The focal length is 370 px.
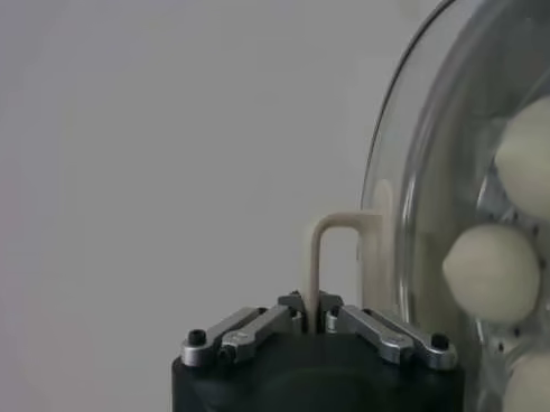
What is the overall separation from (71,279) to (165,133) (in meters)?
0.244

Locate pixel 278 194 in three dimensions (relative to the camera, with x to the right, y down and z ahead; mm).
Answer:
(5, -17, 532)

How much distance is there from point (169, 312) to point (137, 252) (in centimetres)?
9.8

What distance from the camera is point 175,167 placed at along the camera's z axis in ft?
1.730

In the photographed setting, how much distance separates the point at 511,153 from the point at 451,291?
0.119m

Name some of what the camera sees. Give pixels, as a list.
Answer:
- cover (427, 168)

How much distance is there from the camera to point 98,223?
52.5cm

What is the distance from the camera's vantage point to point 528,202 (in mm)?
219

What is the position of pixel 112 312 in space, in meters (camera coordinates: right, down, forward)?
(-0.230, 0.152, 0.533)

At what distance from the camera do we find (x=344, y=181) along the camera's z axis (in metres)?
0.528

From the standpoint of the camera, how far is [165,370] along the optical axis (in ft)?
1.732

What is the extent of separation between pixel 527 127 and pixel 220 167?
389mm

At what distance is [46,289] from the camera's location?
0.528 meters

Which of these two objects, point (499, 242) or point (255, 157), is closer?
point (499, 242)

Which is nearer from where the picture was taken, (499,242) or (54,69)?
(499,242)

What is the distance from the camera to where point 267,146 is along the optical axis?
1.718 ft

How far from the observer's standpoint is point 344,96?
0.518 meters
